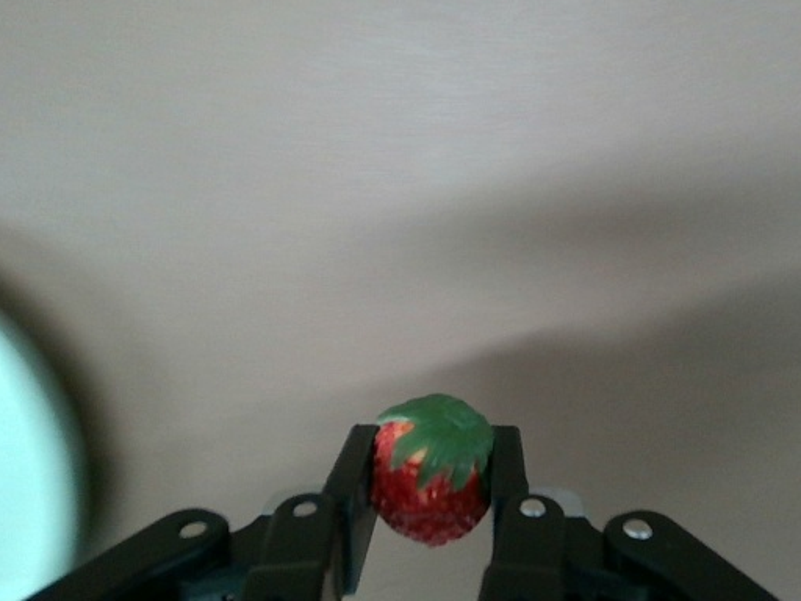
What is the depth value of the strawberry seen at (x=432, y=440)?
14.0 centimetres
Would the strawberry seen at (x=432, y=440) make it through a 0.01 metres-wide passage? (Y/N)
N
